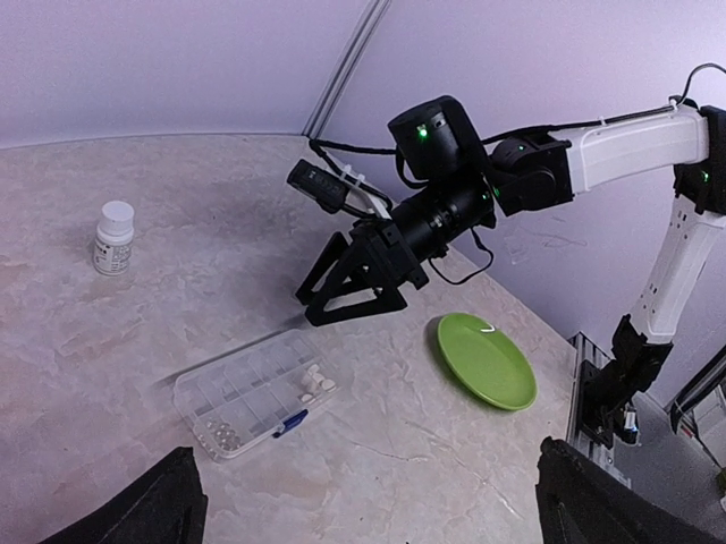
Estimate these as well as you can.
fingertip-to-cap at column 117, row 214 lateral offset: 0.20 m left.
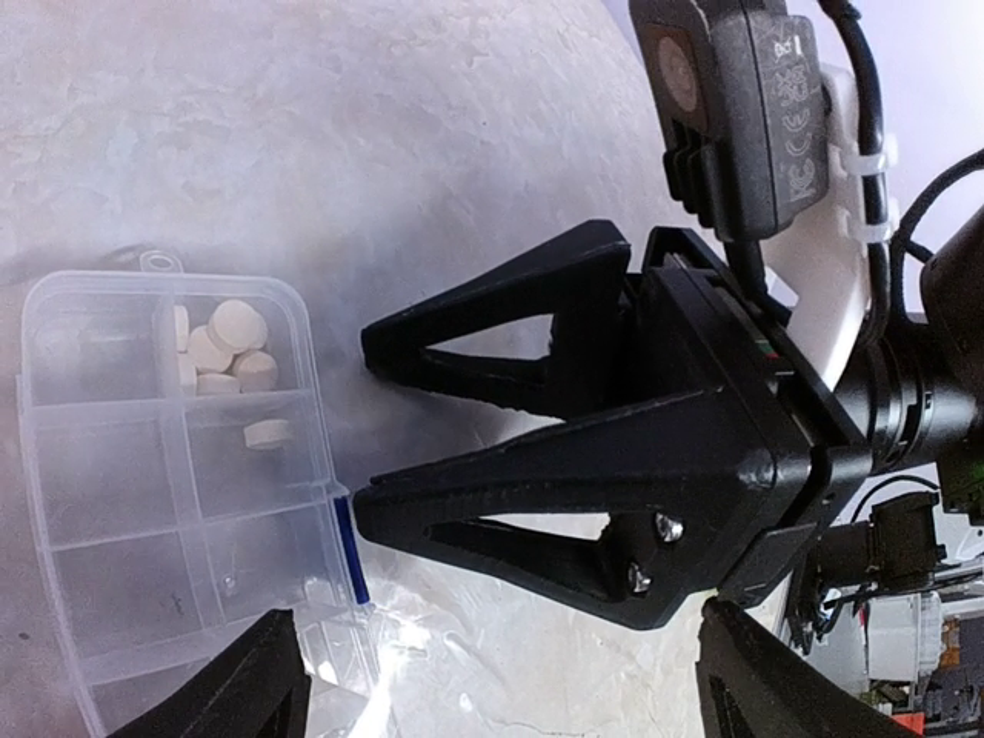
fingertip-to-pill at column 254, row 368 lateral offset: 0.06 m left.
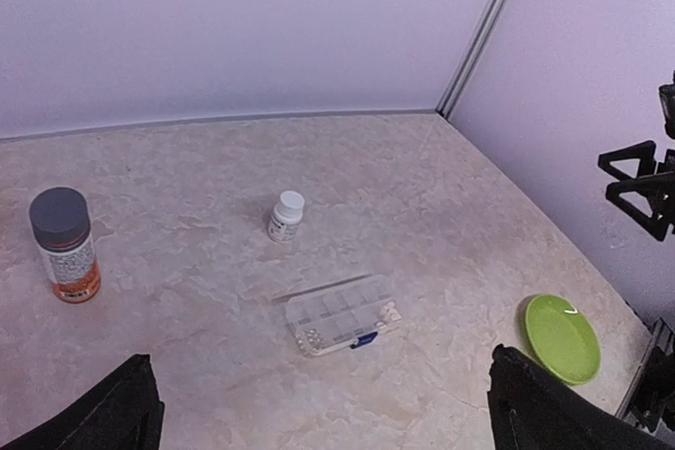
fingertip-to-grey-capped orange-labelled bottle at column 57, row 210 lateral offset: 0.21 m left.
